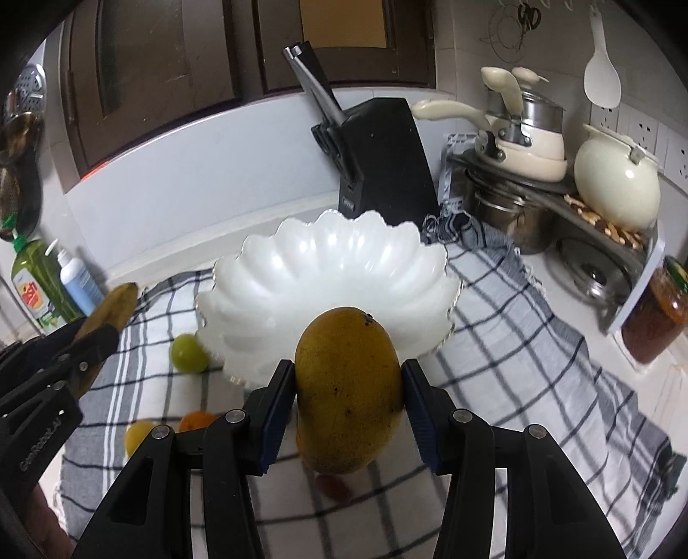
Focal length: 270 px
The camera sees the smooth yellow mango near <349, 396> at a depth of 9.9cm.
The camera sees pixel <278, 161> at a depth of 39.4cm.
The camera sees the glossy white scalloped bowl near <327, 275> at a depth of 36.9cm.
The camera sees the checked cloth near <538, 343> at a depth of 25.1cm.
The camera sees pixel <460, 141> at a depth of 40.1cm.
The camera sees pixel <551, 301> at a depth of 30.8cm.
